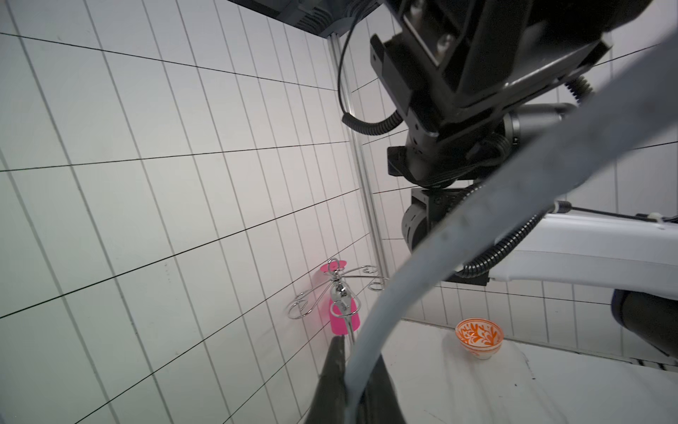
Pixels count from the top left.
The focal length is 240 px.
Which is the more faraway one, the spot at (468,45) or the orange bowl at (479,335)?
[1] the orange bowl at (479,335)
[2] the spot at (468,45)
[1]
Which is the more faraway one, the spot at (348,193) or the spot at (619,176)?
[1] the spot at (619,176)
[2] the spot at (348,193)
[2]
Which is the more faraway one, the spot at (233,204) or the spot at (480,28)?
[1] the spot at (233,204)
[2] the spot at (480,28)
[1]
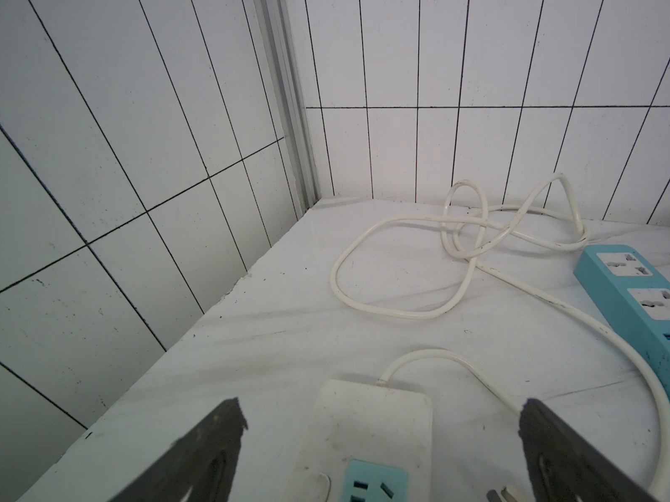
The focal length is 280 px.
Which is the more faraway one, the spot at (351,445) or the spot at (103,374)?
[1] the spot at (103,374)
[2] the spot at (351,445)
[1]
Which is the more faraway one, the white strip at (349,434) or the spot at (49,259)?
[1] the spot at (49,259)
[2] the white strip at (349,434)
[1]
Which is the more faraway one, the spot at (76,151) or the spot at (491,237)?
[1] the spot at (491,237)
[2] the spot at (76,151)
[1]
